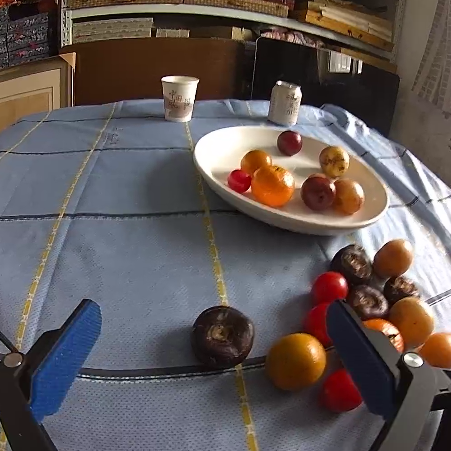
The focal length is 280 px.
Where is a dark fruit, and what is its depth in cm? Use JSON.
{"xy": [223, 336], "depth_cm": 16.4}
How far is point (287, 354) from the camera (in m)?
0.146
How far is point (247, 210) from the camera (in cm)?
26.1
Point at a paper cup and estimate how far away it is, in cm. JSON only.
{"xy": [180, 99], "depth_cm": 48.1}
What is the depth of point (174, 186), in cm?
32.6
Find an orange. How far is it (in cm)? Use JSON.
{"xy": [294, 360], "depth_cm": 14.3}
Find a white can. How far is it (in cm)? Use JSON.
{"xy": [284, 103], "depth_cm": 52.4}
